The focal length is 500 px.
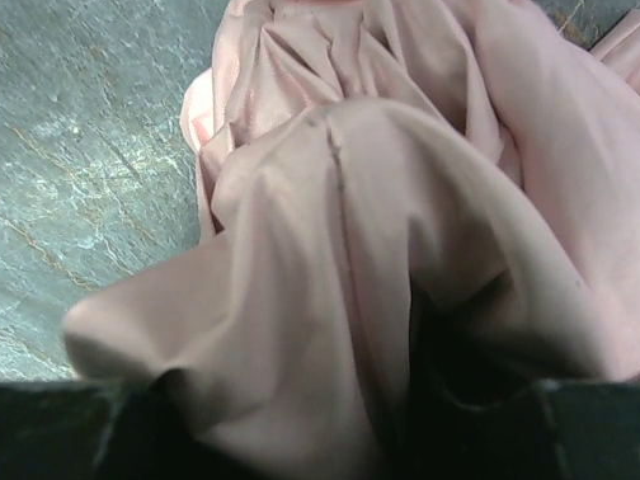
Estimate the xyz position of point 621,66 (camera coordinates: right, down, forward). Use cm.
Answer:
(7.7, -4.4, 12.1)

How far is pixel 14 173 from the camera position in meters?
0.128

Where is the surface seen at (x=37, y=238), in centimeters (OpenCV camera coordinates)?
(-7.6, -0.1, 13.8)

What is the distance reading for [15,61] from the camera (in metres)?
0.116

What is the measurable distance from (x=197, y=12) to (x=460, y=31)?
2.45 inches

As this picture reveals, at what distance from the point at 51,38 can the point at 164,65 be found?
0.024 metres

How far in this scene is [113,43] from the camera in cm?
11.6

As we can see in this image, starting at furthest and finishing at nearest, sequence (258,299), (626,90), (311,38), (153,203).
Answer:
(153,203)
(626,90)
(311,38)
(258,299)

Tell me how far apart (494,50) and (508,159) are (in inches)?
0.77

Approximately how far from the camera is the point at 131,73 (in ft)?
0.393

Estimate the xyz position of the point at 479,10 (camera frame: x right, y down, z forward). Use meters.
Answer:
(0.029, -0.042, 0.088)

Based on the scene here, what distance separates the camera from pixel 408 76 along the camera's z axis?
0.087 metres

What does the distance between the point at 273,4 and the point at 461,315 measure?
6.9 cm

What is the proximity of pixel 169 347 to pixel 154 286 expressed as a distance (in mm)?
12

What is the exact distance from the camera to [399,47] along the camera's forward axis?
8.8 cm

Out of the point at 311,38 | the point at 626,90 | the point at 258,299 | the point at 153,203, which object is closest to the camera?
the point at 258,299

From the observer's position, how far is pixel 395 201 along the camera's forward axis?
73mm

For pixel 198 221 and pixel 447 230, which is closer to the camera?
pixel 447 230

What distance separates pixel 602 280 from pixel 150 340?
0.231 feet

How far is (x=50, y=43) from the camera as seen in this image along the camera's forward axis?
11.5 centimetres

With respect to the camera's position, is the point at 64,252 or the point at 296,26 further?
the point at 64,252

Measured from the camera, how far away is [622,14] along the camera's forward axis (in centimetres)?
12.7
